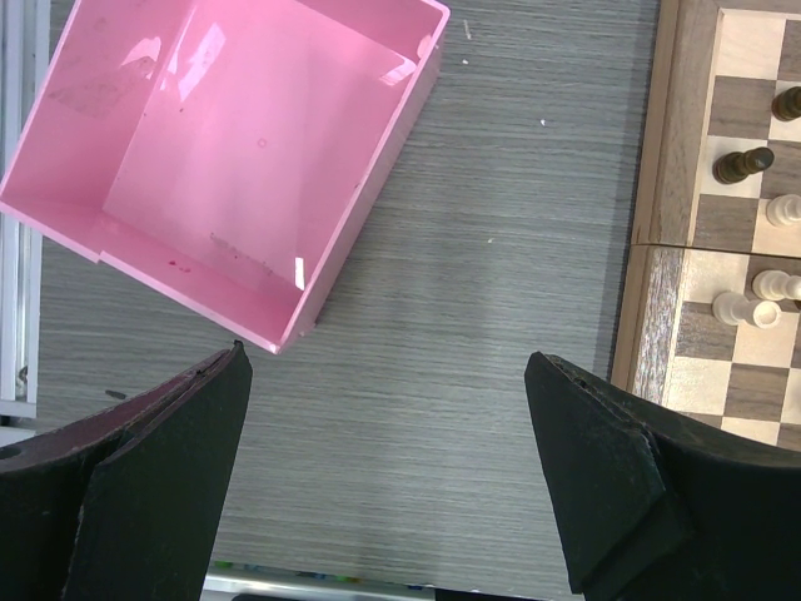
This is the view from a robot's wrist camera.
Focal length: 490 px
Tell me the distance from the viewpoint to the pink tray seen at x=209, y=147. I need it in m. Round it. Reply in plain English. The camera is separated from the pink tray by 0.28 m.
Tell me the distance from the viewpoint to the board seen at x=705, y=237. I need it in m. Round it. Reply in plain English. The camera is separated from the board seen at x=705, y=237 by 0.25 m.
what sideways move puts the gripper in line with the pink tray, in m? Round it. Reply in plain English. Lining my fingers up with the pink tray takes a sideways move of 0.11 m to the left.
Left or right: where is the board seen at x=705, y=237 relative to the jaws? Reply in plain English. To bring the tool in line with the board seen at x=705, y=237, nudge it right.
